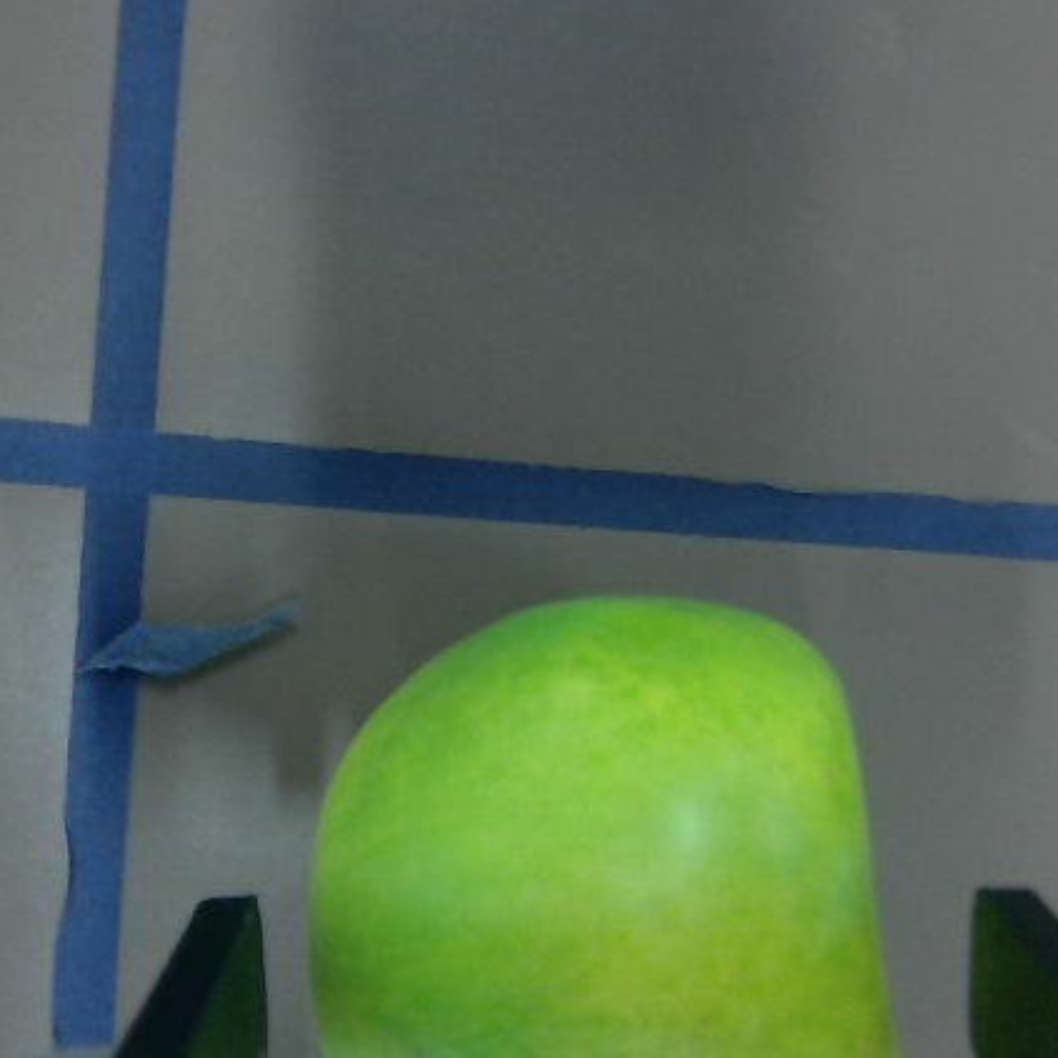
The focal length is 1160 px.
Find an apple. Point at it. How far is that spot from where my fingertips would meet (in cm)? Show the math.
Where the fingertips would meet: at (609, 918), depth ≈ 16.0 cm
Apple: at (604, 861), depth ≈ 12.2 cm
Forward = object depth − fingertip depth = 12.2 − 16.0 = -3.8 cm
Right of the fingertips ≈ -0.4 cm
Down from the fingertips ≈ -2.0 cm
Straight-line distance = √(forward² + right² + down²) = √((-3.8)² + (-0.4)² + (-2.0)²) = 4.3 cm
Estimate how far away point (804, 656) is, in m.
0.154
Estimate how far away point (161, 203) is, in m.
0.181
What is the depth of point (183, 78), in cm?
18.0
